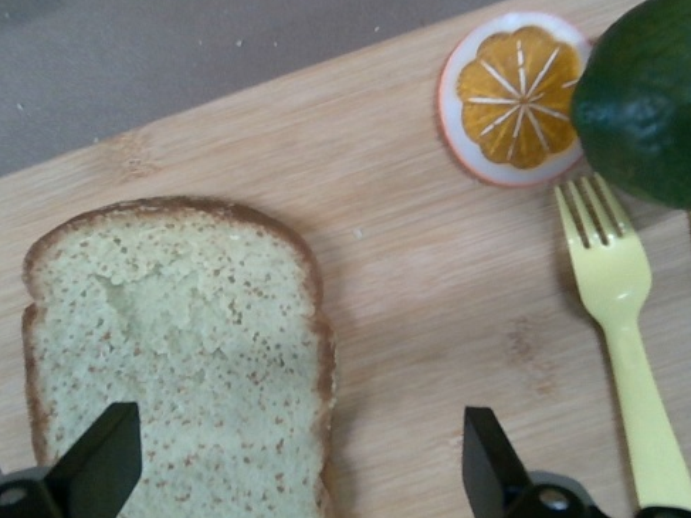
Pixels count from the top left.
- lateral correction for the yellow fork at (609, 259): right by 0.11 meters
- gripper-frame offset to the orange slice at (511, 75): right by 0.07 meters, then up by 0.11 meters, then forward by 0.03 meters
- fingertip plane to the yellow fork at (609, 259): 0.03 meters
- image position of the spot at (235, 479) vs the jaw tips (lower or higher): lower
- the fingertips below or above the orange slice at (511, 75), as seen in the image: below
